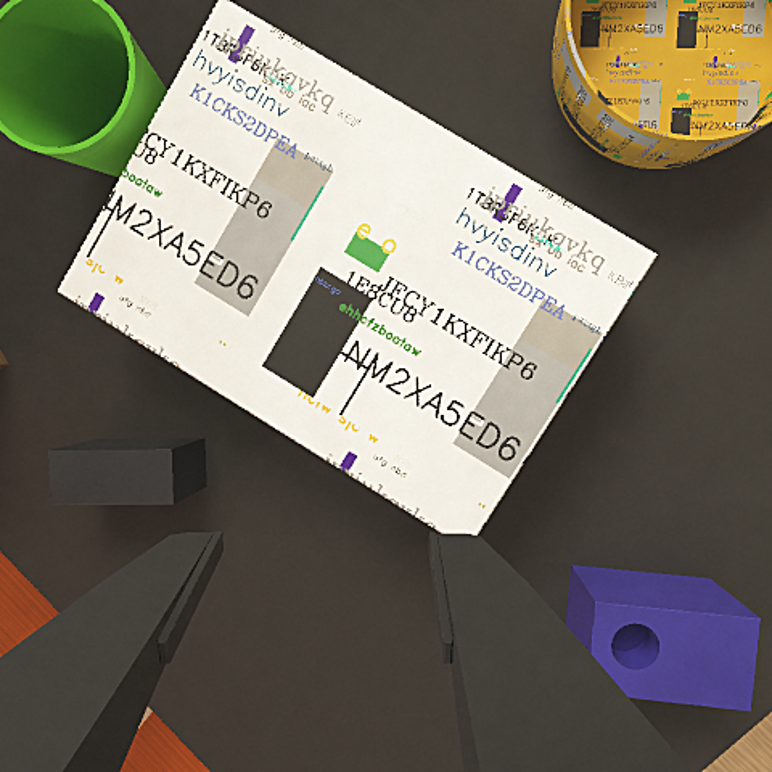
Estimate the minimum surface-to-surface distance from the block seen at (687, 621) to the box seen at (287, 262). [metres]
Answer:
0.07 m
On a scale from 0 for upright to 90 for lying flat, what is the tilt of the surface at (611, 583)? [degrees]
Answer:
0°
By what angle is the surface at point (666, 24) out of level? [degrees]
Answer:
0°
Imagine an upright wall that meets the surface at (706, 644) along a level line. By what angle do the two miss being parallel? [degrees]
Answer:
90°
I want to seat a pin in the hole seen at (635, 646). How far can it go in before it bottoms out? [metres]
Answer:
0.02 m
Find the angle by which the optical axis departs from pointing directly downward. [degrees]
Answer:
6°
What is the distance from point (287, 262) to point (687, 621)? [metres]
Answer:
0.27 m
